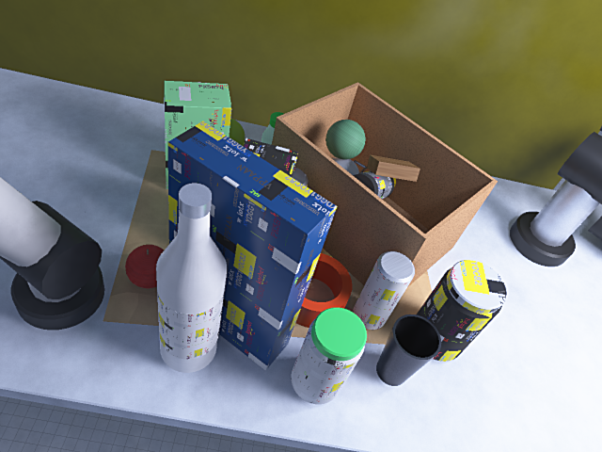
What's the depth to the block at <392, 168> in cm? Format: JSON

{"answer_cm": 78.8}

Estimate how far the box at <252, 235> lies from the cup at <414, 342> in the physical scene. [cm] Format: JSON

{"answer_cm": 31.1}

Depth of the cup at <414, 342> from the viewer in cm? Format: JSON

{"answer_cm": 69.2}

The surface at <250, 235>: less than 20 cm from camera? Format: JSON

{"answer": false}

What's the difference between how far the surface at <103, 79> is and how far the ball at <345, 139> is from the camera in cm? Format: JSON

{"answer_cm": 43.6}

